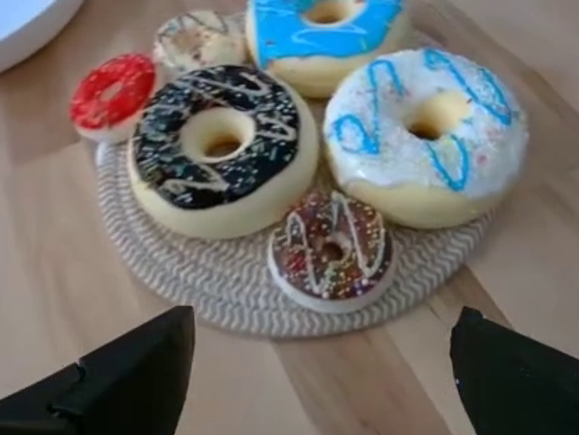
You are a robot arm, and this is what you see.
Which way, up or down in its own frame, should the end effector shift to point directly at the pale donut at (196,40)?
Up
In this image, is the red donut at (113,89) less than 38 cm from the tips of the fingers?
Yep
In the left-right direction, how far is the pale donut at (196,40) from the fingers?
Left: 5.6 cm
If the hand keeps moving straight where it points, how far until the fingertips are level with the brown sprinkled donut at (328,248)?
About 5.9 cm
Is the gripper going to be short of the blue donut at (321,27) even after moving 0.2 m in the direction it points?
Nope
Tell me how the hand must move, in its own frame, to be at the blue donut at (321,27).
Right: 0.4 cm, then up: 8.3 cm, then forward: 13.0 cm
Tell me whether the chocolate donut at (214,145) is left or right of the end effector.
Left
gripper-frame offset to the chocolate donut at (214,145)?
Left: 4.2 cm, then up: 3.4 cm, then forward: 9.6 cm
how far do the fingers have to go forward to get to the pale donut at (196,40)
About 14.5 cm
